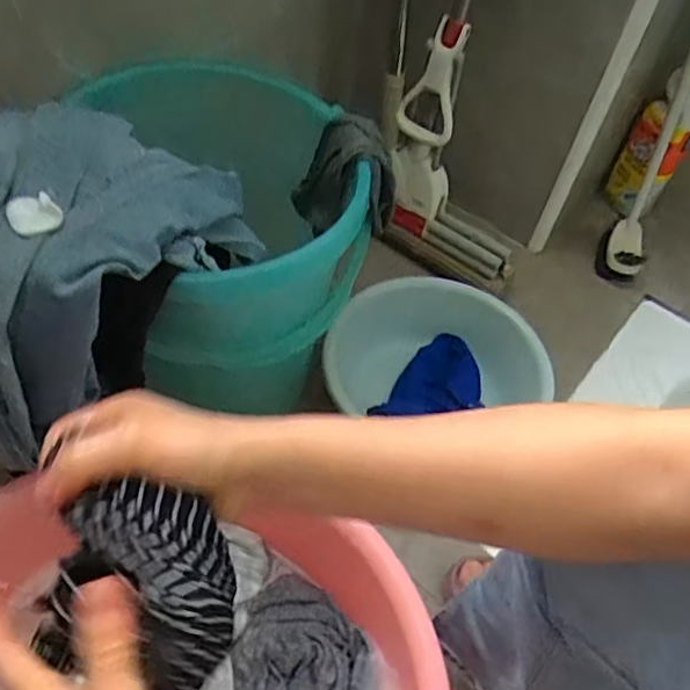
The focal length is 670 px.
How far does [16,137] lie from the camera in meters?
0.518

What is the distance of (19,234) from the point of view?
485mm

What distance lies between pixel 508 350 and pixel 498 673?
473mm

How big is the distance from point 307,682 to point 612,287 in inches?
34.73

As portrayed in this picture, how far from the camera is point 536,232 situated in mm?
1249

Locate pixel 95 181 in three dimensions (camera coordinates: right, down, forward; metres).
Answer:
(-0.194, -0.127, 0.520)

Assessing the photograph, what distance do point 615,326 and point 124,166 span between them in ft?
3.000

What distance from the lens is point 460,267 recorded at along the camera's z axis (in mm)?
1092

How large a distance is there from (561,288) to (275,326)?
0.699 meters

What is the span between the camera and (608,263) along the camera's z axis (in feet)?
3.792

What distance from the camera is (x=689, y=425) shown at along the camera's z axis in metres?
0.298

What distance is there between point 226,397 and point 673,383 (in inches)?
29.63

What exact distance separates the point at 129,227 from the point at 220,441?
0.263 metres

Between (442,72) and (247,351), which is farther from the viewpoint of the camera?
(442,72)

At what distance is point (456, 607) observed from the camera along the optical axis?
64.3 centimetres

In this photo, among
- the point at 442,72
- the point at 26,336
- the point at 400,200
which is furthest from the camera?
the point at 400,200

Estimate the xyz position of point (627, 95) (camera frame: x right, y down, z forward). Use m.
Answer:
(0.445, -0.392, 1.095)

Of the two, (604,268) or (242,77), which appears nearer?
(242,77)

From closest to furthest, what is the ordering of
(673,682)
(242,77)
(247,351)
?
(673,682)
(247,351)
(242,77)

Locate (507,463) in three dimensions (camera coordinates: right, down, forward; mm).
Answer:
(75, 55, 310)

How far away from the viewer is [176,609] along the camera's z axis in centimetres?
28.3

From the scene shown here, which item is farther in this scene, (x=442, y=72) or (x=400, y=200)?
(x=400, y=200)

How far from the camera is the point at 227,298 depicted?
592 mm
